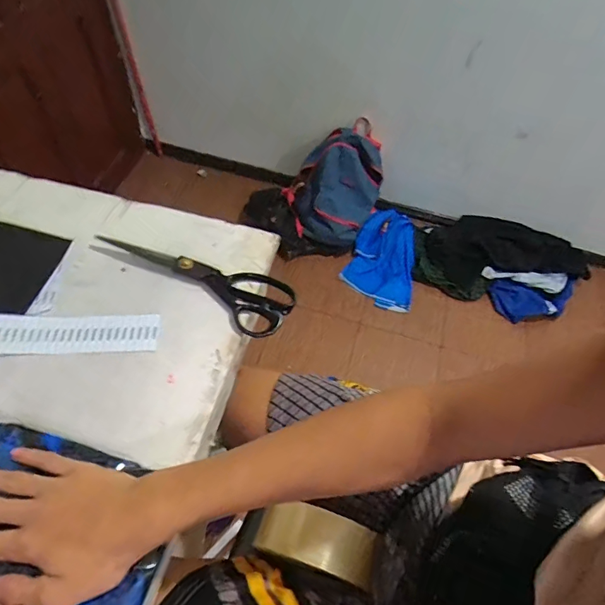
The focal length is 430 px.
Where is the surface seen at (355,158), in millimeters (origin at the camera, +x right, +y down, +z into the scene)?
(200, -541, 1606)

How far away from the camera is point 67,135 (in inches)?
58.44

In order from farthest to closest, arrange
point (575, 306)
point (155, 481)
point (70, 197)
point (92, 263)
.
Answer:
point (575, 306) > point (70, 197) > point (92, 263) > point (155, 481)

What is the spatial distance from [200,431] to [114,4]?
65.22 inches

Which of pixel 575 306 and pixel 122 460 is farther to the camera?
pixel 575 306

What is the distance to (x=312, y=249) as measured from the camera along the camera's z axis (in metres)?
1.702

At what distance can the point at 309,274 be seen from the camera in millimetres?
1663

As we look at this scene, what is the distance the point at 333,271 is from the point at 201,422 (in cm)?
131.3

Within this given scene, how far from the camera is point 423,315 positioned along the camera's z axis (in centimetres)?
161.9

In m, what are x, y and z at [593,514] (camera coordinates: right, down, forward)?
(0.225, 0.164, 0.332)

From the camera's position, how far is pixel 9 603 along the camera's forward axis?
30.4cm

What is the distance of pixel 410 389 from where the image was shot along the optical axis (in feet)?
1.035

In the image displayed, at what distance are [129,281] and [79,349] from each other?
0.321 feet

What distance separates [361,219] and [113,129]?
1001mm

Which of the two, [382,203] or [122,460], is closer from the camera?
[122,460]

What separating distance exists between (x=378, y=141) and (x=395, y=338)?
2.388 feet

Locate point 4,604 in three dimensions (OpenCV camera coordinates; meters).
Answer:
(-0.212, 0.215, 0.305)

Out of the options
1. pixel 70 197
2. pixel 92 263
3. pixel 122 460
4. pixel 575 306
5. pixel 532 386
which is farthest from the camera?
pixel 575 306

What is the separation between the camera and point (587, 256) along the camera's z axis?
1661mm

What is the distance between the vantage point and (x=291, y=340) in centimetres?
152.7

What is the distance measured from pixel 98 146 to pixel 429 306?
136.3 cm

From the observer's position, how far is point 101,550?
0.306 meters

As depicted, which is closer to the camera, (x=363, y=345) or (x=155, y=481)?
(x=155, y=481)
